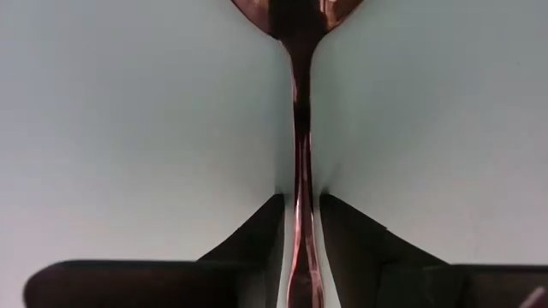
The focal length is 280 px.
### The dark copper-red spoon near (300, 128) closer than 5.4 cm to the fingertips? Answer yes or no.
Yes.

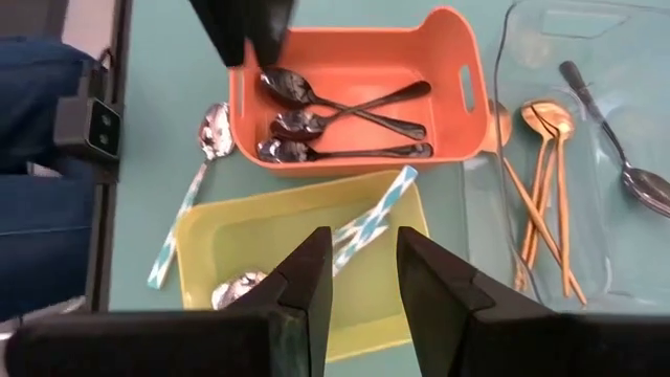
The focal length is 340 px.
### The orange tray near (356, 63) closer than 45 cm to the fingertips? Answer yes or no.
Yes.

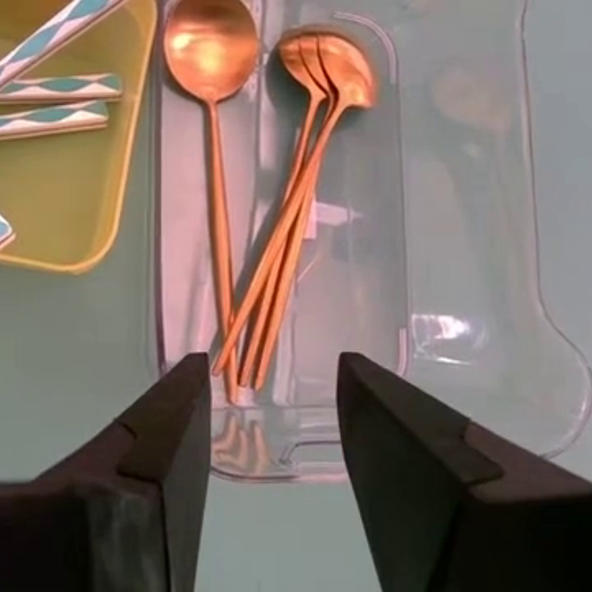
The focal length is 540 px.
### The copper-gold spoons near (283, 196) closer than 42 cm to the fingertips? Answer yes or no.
Yes.

